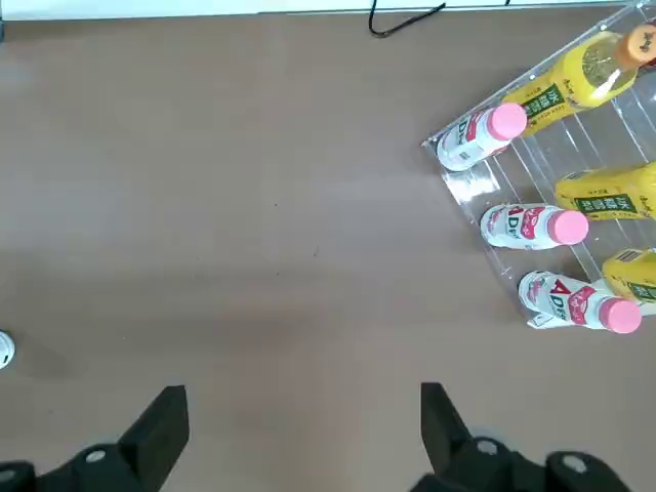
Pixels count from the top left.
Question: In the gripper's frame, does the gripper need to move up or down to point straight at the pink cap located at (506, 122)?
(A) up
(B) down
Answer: A

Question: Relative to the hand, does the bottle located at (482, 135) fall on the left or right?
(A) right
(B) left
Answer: A

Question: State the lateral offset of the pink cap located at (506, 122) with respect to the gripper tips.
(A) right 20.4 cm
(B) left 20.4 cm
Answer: A

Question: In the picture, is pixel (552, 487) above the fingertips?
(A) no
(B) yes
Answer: A

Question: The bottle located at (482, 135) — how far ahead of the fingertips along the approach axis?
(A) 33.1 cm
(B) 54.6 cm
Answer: A

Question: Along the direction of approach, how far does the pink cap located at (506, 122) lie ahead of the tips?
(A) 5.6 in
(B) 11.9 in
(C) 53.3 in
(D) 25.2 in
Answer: B

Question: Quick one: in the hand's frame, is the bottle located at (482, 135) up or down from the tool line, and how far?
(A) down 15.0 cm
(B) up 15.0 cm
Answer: B

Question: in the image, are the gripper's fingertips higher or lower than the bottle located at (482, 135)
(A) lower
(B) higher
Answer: A

